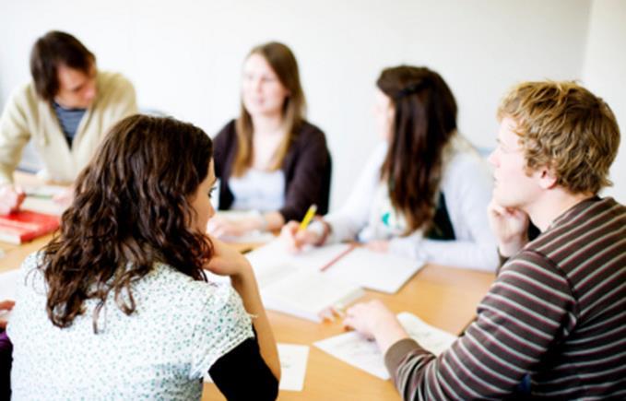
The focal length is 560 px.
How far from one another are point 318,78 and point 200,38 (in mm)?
898

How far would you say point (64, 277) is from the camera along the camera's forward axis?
85cm

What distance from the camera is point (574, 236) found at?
97cm

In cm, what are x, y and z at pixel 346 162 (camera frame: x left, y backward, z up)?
(-21, -361, 24)

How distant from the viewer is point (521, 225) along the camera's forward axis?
4.61ft

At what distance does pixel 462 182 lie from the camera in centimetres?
186

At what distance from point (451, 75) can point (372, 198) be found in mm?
1313

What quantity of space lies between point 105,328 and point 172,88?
3.37m

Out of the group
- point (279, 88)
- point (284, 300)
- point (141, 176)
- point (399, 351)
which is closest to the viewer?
point (141, 176)

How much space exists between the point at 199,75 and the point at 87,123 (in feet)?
5.31

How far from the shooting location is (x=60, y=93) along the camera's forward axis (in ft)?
7.22

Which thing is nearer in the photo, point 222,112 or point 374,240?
point 374,240

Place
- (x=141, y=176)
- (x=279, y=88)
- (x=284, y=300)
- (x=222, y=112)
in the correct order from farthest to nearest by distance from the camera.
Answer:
1. (x=222, y=112)
2. (x=279, y=88)
3. (x=284, y=300)
4. (x=141, y=176)

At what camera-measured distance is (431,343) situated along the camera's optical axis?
129 centimetres

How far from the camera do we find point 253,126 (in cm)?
236

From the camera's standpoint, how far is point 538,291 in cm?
92

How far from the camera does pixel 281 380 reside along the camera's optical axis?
44.0 inches

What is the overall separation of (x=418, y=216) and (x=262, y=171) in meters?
0.71

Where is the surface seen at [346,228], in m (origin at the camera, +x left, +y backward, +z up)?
(-0.12, -2.02, -0.10)

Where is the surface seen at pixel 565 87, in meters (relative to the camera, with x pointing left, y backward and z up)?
(-0.48, -1.07, 0.21)

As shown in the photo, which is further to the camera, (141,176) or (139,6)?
(139,6)

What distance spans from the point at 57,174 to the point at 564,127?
6.91 feet
